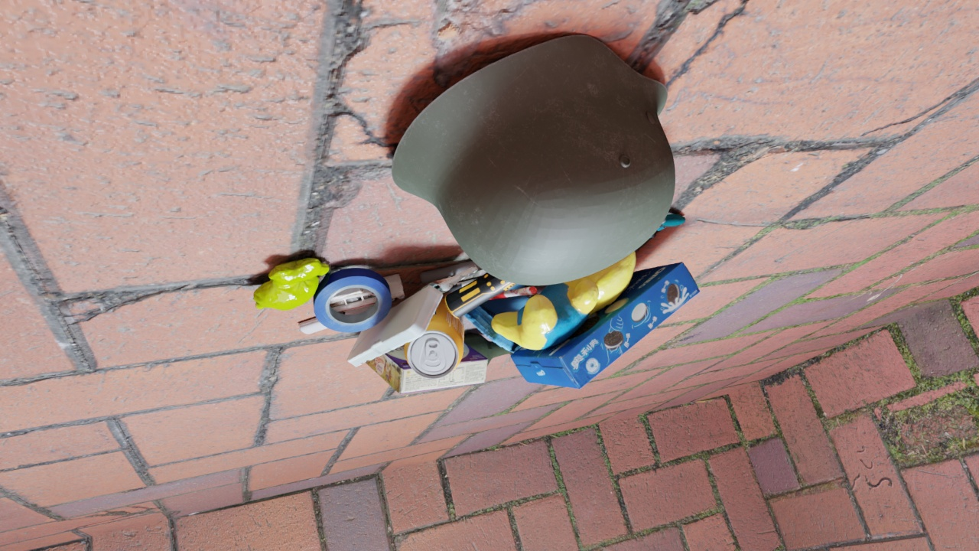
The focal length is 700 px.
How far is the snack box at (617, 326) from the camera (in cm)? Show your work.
Endpoints: (526, 381), (691, 275)
Real size ≈ 29.0 cm
Apparent size = √((691 − 526)² + (381 − 275)²) = 196 px
Distance from the camera = focal length × real size / apparent size = 700 × 29.0 / 196 = 103.6 cm
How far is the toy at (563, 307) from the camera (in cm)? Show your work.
Endpoints: (495, 332), (635, 254)
Real size ≈ 22.3 cm
Apparent size = √((635 − 495)² + (332 − 254)²) = 160 px
Distance from the camera = focal length × real size / apparent size = 700 × 22.3 / 160 = 97.6 cm
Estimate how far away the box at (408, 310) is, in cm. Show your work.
Endpoints: (348, 362), (484, 272)
Real size ≈ 21.3 cm
Apparent size = √((484 − 348)² + (362 − 272)²) = 163 px
Distance from the camera = focal length × real size / apparent size = 700 × 21.3 / 163 = 91.5 cm
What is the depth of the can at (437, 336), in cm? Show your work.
Endpoints: (459, 318), (416, 372)
Real size ≈ 9.6 cm
Apparent size = √((459 − 416)² + (372 − 318)²) = 69 px
Distance from the camera = focal length × real size / apparent size = 700 × 9.6 / 69 = 97.4 cm
